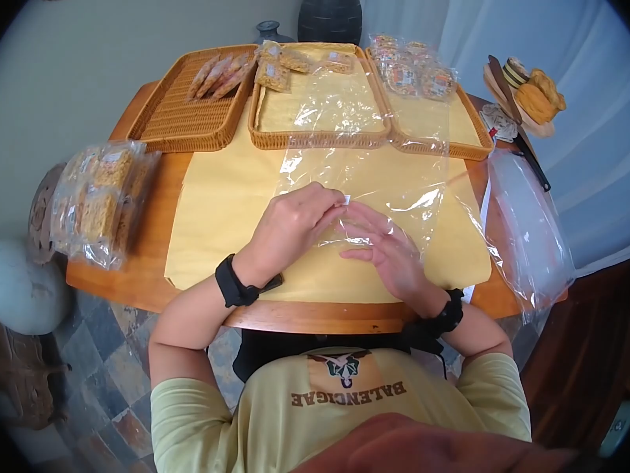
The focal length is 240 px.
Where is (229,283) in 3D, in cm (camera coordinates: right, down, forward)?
(-8.9, 5.0, 23.9)

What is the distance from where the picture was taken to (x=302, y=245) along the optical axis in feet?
0.79

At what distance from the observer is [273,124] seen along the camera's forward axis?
0.40 m

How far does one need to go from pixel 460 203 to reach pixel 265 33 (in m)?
1.25

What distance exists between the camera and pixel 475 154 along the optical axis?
387 millimetres

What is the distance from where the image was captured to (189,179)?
1.182 feet

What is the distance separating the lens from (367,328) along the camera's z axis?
318 mm

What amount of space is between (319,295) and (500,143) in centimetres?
55.6

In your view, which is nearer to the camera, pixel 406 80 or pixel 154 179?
pixel 154 179

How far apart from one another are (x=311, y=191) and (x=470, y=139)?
16.02 inches

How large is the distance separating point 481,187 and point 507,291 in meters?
0.21

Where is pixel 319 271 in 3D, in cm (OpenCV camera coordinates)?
(0.7, 5.0, 34.1)

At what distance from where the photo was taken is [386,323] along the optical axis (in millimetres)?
321

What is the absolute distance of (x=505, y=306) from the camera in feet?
1.03

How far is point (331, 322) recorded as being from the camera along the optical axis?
319 mm

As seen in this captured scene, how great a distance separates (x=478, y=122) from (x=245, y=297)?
0.57 metres

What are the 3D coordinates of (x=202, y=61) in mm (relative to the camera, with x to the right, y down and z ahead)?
(-310, -477, 478)

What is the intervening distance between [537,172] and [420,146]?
1.266 ft

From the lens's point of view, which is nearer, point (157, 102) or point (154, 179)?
point (154, 179)

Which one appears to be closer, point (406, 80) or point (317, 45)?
point (406, 80)

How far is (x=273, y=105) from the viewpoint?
1.379 feet
